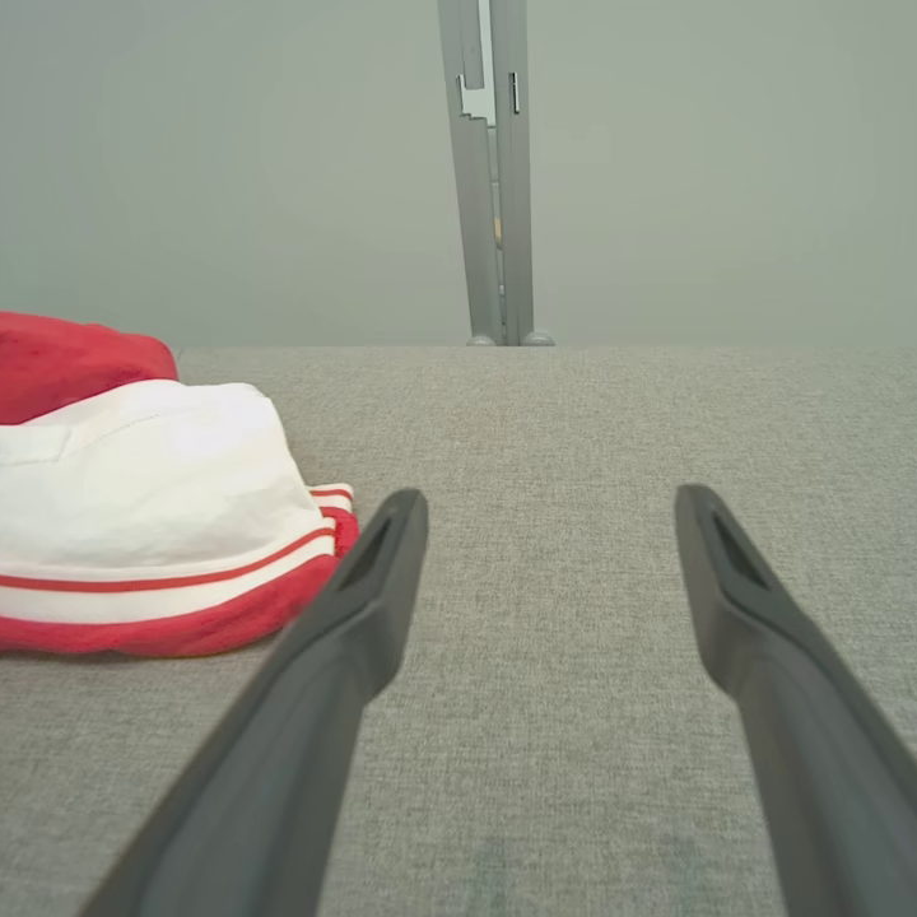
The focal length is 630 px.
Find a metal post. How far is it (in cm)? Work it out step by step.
Location: (476, 166)
Endpoints: (455, 175), (530, 169)
Span in the image = sqrt((530 - 455)**2 + (175 - 169)**2) = 75 px
Actual span ~ 7.7 cm
Distance from the camera = focal length * actual span / span in the image = 630 * 7.7 / 75 = 64.7 cm
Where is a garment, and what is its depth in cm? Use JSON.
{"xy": [94, 508], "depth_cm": 21.8}
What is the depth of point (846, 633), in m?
0.207
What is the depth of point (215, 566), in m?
0.216
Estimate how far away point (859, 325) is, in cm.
71.3
